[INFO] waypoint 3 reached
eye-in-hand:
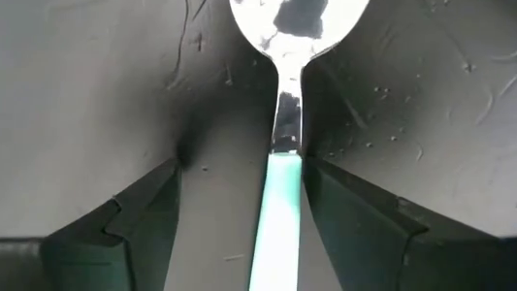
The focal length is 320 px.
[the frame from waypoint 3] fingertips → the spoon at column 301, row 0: 58 mm
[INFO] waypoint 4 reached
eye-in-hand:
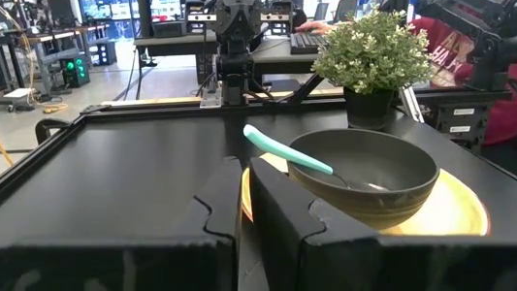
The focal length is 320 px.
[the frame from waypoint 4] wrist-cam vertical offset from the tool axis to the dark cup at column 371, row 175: Down 130 mm
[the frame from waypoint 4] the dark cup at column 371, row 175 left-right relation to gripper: Right
